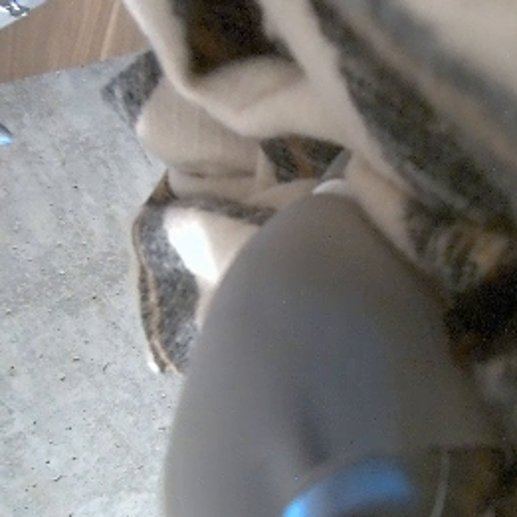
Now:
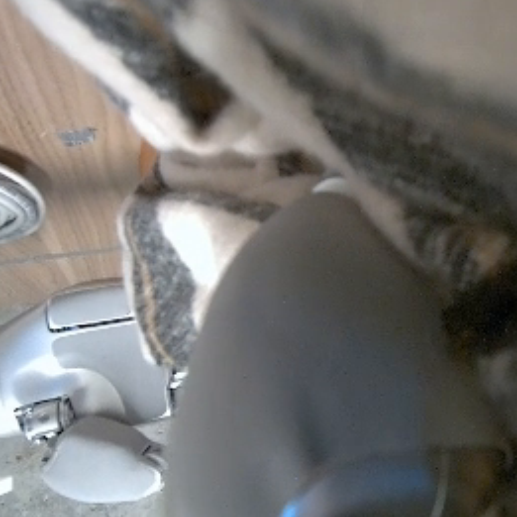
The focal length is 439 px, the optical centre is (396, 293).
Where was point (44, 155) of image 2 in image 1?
out of view
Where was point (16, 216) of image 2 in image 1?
out of view
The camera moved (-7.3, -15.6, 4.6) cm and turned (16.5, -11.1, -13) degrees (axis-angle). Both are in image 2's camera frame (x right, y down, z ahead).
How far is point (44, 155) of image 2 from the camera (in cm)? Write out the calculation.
Same point in image 1: out of view, so can't triangulate
Depth ≈ 28.0 cm
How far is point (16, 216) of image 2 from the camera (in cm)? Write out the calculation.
Same point in image 1: out of view, so can't triangulate
Depth ≈ 30.2 cm
